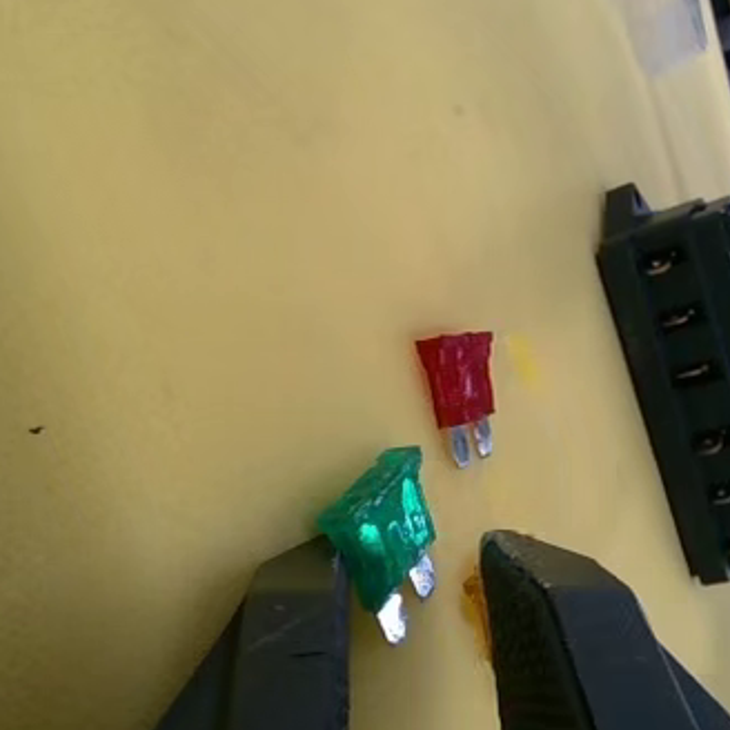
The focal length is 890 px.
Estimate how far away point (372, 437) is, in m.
0.116
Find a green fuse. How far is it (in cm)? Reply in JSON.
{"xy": [377, 528], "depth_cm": 10.0}
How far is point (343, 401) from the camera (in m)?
0.113
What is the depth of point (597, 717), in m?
0.064
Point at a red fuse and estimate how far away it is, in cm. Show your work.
Position in the image: (457, 379)
Endpoints: (453, 335), (474, 460)
Size in pixels = √((474 - 453)² + (460 - 335)²) = 127 px
Physical size ≈ 2.0 cm
Distance = focal length × physical size / size in pixels = 890 × 2.0 / 127 = 14.0 cm
